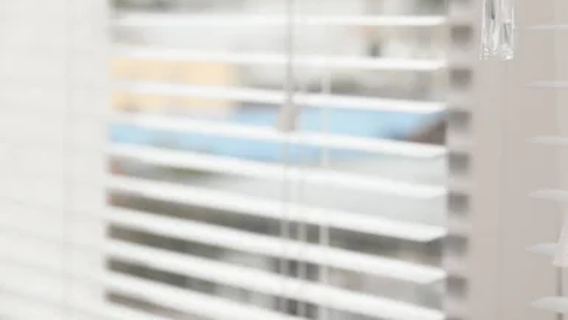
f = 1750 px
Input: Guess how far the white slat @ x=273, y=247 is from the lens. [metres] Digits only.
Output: 0.996
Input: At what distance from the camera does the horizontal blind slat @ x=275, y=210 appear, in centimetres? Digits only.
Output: 99.6
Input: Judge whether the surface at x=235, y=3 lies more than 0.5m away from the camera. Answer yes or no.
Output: yes
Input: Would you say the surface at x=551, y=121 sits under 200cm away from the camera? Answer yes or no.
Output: yes
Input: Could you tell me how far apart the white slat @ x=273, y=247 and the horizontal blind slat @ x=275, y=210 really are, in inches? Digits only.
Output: 0.8
